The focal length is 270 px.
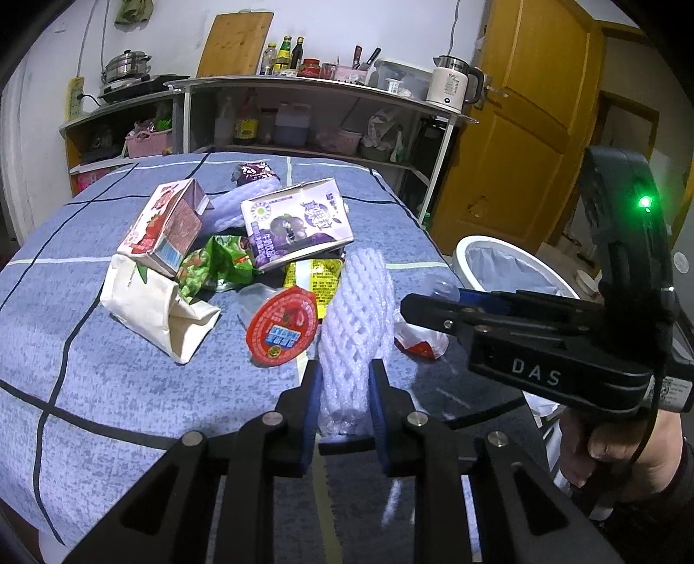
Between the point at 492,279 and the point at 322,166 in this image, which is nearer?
the point at 492,279

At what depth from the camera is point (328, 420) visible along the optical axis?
0.112 metres

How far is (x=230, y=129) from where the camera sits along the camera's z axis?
38.26 inches

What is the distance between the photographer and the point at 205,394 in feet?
0.399

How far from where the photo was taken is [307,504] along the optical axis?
0.298ft

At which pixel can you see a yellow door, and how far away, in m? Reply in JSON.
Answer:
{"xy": [521, 130], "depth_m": 0.874}

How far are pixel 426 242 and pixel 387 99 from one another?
2.891 ft

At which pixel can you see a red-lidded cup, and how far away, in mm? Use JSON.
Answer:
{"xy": [281, 325], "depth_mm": 134}

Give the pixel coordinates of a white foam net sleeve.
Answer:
(358,312)

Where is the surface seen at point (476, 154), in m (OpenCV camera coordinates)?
(0.613, -0.660, 0.986)

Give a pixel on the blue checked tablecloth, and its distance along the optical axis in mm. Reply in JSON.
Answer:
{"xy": [130, 382], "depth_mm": 111}

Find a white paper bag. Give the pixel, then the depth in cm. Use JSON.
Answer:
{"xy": [152, 304], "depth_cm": 11.6}

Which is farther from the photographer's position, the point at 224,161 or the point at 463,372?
the point at 224,161

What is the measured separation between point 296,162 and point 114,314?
1.372 feet

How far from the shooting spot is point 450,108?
74.3cm

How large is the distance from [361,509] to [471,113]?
4.246ft

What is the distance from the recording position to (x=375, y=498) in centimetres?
9.7

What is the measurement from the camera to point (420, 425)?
72 mm

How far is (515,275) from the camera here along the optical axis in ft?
1.233

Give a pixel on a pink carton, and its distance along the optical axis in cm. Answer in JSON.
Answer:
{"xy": [168, 225], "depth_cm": 15.1}

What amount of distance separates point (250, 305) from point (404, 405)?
0.127 m

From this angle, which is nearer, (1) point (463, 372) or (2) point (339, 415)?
(2) point (339, 415)

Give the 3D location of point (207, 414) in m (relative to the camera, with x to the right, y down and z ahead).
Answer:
(-0.069, 0.059, 0.113)
